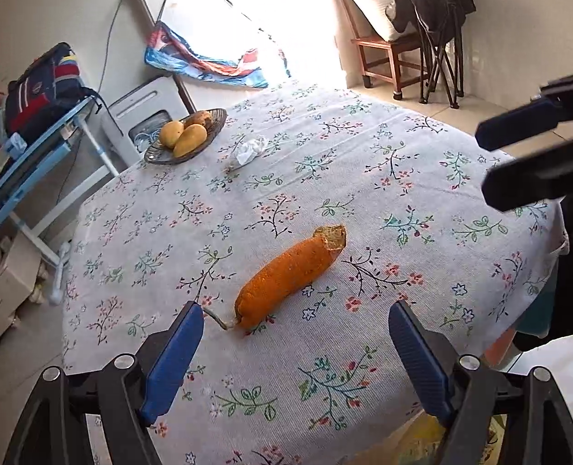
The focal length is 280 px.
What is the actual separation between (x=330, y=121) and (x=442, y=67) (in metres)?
1.08

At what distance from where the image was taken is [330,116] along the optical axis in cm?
34.2

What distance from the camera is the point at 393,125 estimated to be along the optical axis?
28.6 cm

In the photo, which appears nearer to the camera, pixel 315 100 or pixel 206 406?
pixel 206 406

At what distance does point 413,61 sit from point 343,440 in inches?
61.41

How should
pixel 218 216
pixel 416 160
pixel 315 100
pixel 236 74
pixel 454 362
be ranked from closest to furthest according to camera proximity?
pixel 454 362 < pixel 416 160 < pixel 218 216 < pixel 315 100 < pixel 236 74

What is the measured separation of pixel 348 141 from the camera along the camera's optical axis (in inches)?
11.58

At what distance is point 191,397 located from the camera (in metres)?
0.16

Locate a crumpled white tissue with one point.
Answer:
[252,149]

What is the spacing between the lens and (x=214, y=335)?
186mm

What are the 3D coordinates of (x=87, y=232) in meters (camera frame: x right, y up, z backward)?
(-0.297, -0.001, -0.346)

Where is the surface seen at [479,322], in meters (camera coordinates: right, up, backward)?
(0.118, -0.056, -0.137)

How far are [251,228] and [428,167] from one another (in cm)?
17.0

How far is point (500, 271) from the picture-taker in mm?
145

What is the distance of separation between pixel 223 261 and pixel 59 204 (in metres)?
1.28

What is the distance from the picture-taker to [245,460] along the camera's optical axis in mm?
120

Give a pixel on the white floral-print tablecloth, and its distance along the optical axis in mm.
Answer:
[387, 171], 239 mm

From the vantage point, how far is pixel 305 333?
0.17 m

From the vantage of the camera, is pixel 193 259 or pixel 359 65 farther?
pixel 359 65
